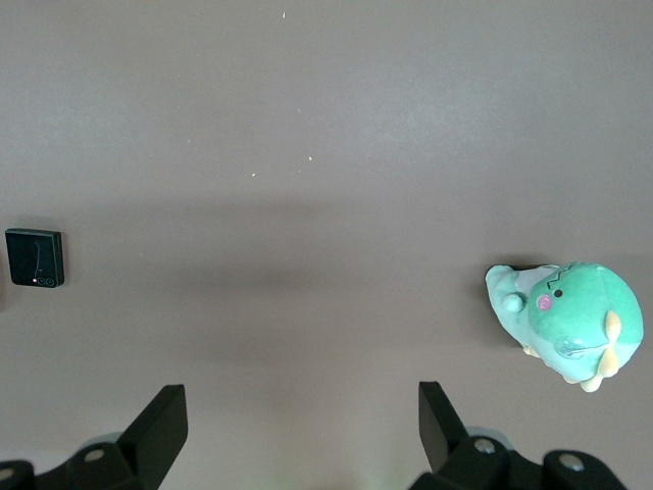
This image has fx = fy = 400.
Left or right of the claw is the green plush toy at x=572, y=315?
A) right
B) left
A
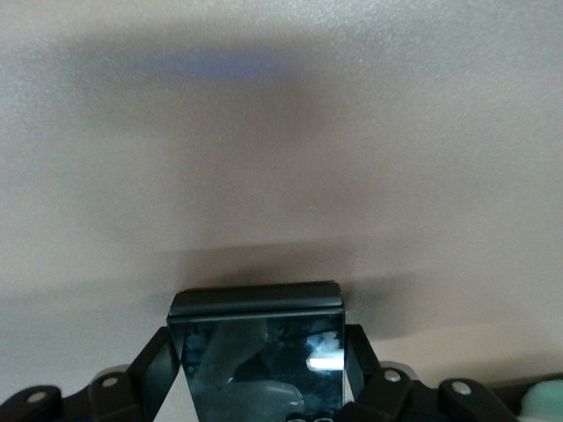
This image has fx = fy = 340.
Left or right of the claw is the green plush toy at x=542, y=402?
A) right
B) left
A
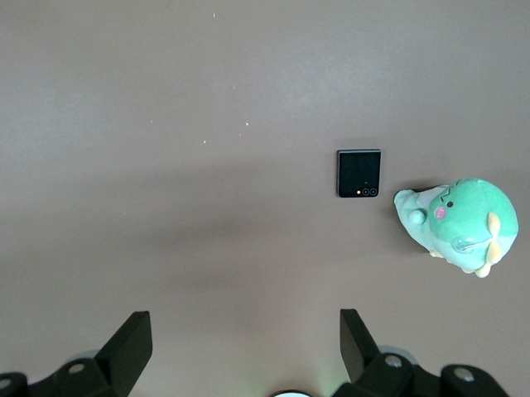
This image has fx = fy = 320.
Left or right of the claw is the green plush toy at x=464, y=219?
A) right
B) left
A
